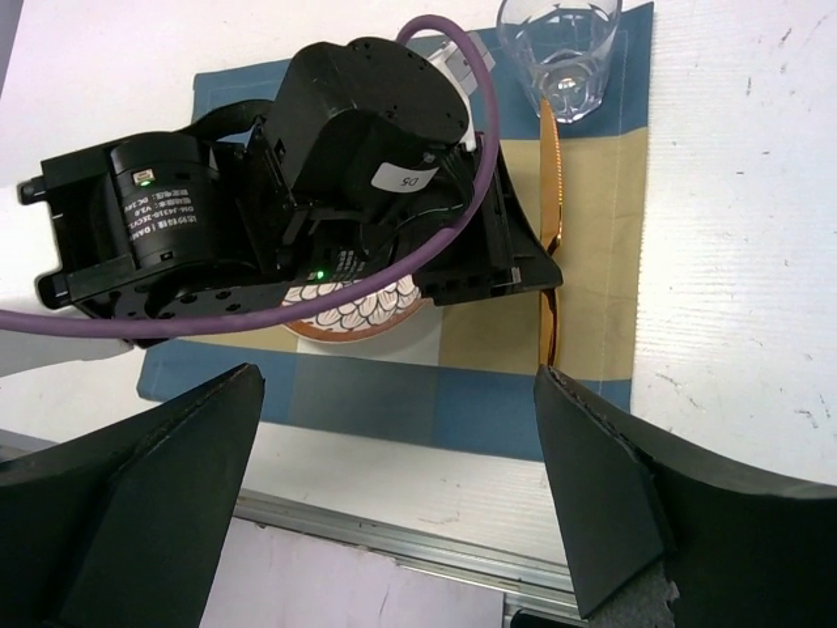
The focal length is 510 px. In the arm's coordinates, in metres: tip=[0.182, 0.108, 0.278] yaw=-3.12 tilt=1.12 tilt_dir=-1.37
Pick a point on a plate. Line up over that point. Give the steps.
Plate: pixel (373, 314)
Where the gripper would land: (533, 408)
Gap right in the image: about -0.129 m
Gap up in the image: about 0.079 m
Image right, in the arm's axes = (cos(yaw), sin(yaw)) = (cos(-3.12), sin(-3.12)) = (-1.000, -0.022)
Image up, in the arm's axes = (-sin(yaw), cos(yaw)) = (0.022, -1.000)
Move = gap right * image right + gap up * image up = -0.129 * (-1.000, -0.022) + 0.079 * (0.022, -1.000) = (0.131, -0.076) m
Target = tip + move = (0.182, 0.108) + (0.131, -0.076) = (0.313, 0.032) m
Length of the move = sqrt(0.131^2 + (-0.076)^2) = 0.151 m
Lined up before moving (within 0.02 m)? 0.151 >= 0.02, so no
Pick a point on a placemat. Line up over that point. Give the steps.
Placemat: pixel (446, 380)
Where the gripper would land: (533, 408)
Gap right in the image: about -0.069 m
Gap up in the image: about 0.022 m
Image right, in the arm's axes = (cos(yaw), sin(yaw)) = (cos(-3.12), sin(-3.12)) = (-1.000, -0.022)
Image up, in the arm's axes = (-sin(yaw), cos(yaw)) = (0.022, -1.000)
Move = gap right * image right + gap up * image up = -0.069 * (-1.000, -0.022) + 0.022 * (0.022, -1.000) = (0.069, -0.020) m
Target = tip + move = (0.182, 0.108) + (0.069, -0.020) = (0.251, 0.088) m
Length of the move = sqrt(0.069^2 + (-0.020)^2) = 0.072 m
Lined up before moving (within 0.02 m)? 0.072 >= 0.02, so no
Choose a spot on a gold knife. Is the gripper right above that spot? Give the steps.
Gold knife: pixel (551, 149)
Where the gripper would land: (533, 408)
Gap right in the image: about 0.026 m
Gap up in the image: about 0.193 m
Image right, in the arm's axes = (cos(yaw), sin(yaw)) = (cos(-3.12), sin(-3.12)) = (-1.000, -0.022)
Image up, in the arm's axes = (-sin(yaw), cos(yaw)) = (0.022, -1.000)
Move = gap right * image right + gap up * image up = 0.026 * (-1.000, -0.022) + 0.193 * (0.022, -1.000) = (-0.022, -0.194) m
Target = tip + move = (0.182, 0.108) + (-0.022, -0.194) = (0.160, -0.086) m
Length of the move = sqrt((-0.022)^2 + (-0.194)^2) = 0.195 m
Lined up (within 0.02 m)? 0.195 >= 0.02, so no
